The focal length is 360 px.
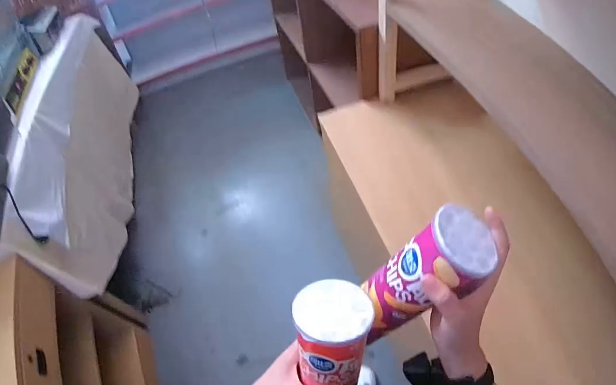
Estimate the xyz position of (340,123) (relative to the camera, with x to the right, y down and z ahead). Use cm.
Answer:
(9.2, -19.6, 99.5)

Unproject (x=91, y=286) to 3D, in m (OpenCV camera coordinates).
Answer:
(-0.757, 0.325, 1.046)

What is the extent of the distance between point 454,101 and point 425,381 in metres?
0.804

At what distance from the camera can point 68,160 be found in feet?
3.828

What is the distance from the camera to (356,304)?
0.300 m

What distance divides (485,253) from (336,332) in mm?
143

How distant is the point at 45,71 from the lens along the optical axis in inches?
45.39

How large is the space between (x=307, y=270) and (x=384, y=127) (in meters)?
0.722

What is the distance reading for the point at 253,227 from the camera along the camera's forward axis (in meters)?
1.559

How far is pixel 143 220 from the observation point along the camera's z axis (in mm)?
1628

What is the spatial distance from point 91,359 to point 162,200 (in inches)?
37.66

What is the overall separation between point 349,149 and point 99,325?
40.89 inches

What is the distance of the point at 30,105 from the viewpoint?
102.3cm

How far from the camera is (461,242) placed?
27.5cm

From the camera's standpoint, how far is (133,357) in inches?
46.02

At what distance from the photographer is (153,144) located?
1.968 meters

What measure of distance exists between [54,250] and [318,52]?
1.193 meters

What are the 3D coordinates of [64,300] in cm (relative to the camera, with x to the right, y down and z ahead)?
(-77.4, 34.0, 89.8)
